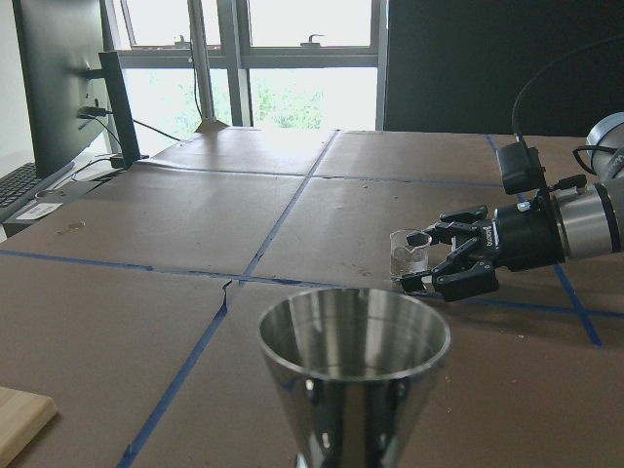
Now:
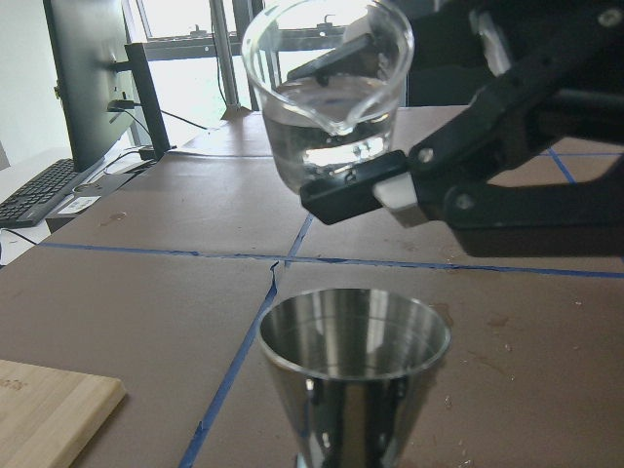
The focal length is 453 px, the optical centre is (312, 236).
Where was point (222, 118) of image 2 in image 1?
[197, 131]
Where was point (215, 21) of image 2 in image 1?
[195, 36]
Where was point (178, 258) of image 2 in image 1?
[132, 272]
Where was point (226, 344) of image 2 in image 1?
[168, 364]
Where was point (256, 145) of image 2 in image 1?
[227, 160]
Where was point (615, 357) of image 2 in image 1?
[551, 392]
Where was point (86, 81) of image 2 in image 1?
[54, 86]
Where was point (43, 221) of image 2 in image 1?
[1, 226]
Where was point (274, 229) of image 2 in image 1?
[233, 247]
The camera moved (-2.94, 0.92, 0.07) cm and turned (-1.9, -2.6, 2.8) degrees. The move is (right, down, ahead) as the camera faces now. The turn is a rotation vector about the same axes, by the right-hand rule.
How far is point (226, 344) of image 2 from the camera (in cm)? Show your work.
In image 1: (168, 364)
Lens distortion: small
Without the rotation = (168, 364) rotated by (1.9, 2.6, -2.8) degrees = (197, 353)
Parallax in x = 197 - 226 = -29 px
Pixels from centre = 197 - 312 = -115 px
Depth = (focal length * move right - pixels from centre * move ahead) / parallax = (453 * (-2.94) - (-115) * 0.07) / (-29) = (-1331.82 - (-8.05)) / (-29) = -1323.77 / (-29) = 45.6 cm
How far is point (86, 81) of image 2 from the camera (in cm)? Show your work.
In image 1: (54, 86)
Lens distortion: small
Without the rotation = (54, 86) rotated by (1.9, 2.6, -2.8) degrees = (71, 85)
Parallax in x = 71 - 86 = -15 px
Pixels from centre = 71 - 312 = -241 px
Depth = (focal length * move right - pixels from centre * move ahead) / parallax = (453 * (-2.94) - (-241) * 0.07) / (-15) = (-1331.82 - (-16.87)) / (-15) = -1314.95 / (-15) = 87.7 cm
